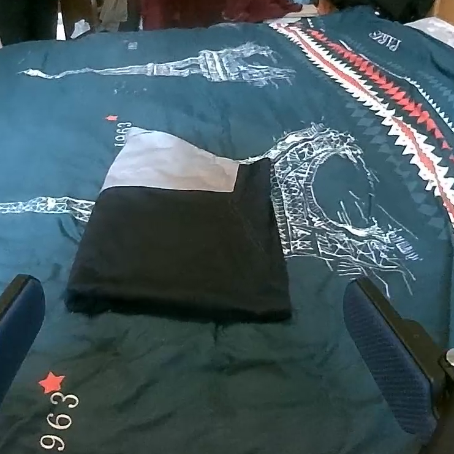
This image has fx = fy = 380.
Is the folded garment more than 16 centimetres in width?
a) Yes b) No
a)
Distance from the blue quilt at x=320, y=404 to the folded garment at x=185, y=244?
a) 73.7 centimetres b) 128.3 centimetres c) 42.3 centimetres d) 24.3 centimetres
d)
I'm trying to tell which is farther from the camera, the blue quilt or the folded garment.
a) the folded garment b) the blue quilt
a)
